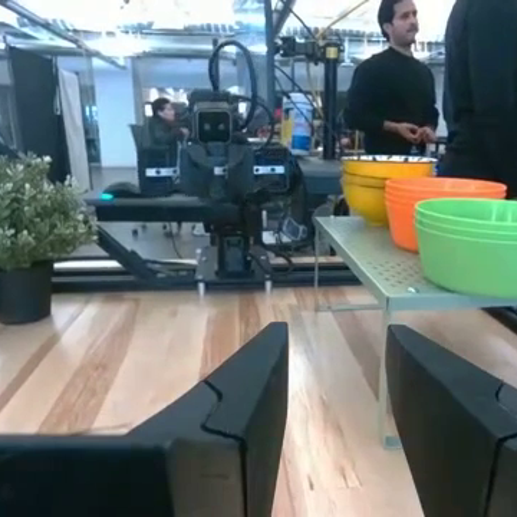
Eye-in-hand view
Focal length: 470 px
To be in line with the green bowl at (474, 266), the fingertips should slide 125 millimetres right.
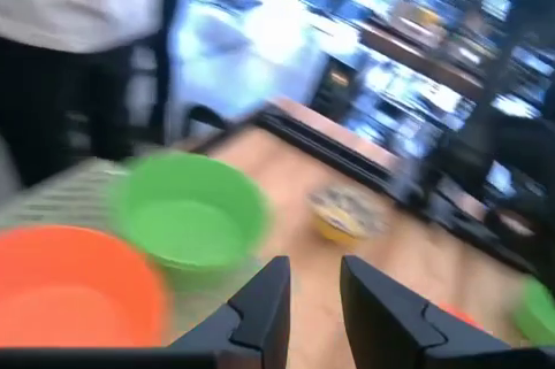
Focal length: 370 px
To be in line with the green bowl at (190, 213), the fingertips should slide 93 millimetres left.
